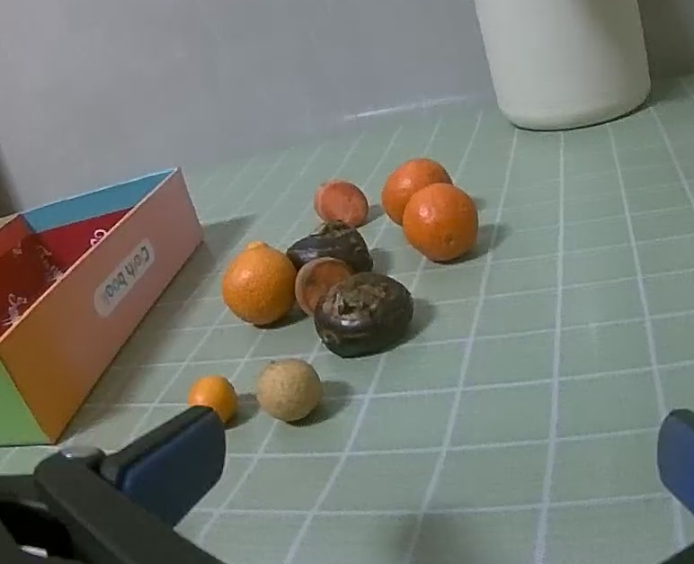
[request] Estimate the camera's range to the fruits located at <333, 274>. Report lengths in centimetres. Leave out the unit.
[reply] 31.7
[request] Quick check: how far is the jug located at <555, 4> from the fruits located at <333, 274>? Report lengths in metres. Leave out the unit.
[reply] 0.270
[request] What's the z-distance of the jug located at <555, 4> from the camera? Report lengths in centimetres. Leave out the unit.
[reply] 43.0
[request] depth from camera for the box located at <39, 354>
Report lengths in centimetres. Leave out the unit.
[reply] 29.9
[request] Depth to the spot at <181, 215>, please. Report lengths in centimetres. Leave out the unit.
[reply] 46.4
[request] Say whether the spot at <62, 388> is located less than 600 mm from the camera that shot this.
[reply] yes
